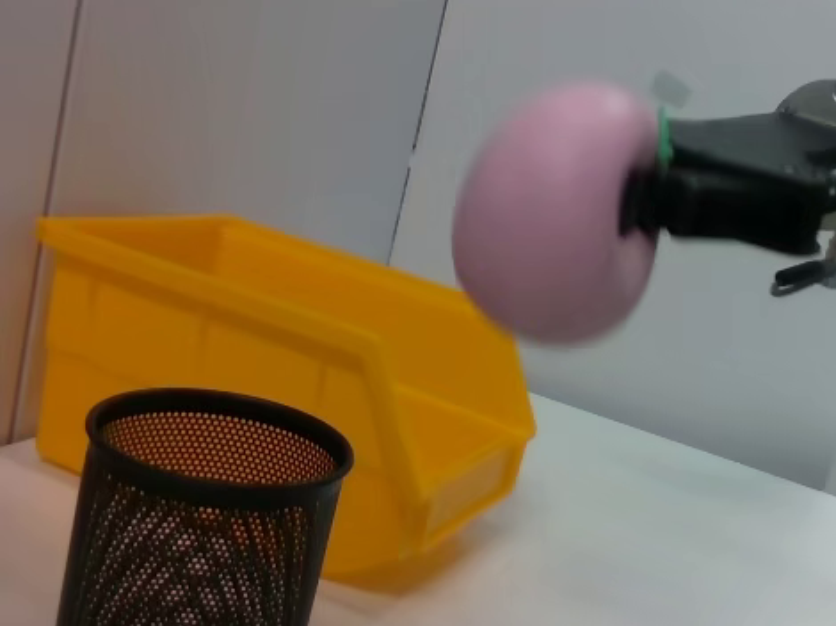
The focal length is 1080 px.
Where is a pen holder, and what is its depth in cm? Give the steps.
Location: (192, 569)
Opposite edges: (66, 557), (314, 595)
Apparent size = √((314 - 66)² + (595 - 557)²) = 251 px
Physical size ≈ 7.7 cm
Distance from the camera = focal length · physical size / apparent size = 1080 · 7.7 / 251 = 33.1 cm
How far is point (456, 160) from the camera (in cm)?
90.9
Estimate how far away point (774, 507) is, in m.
0.753
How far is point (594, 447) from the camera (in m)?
0.787
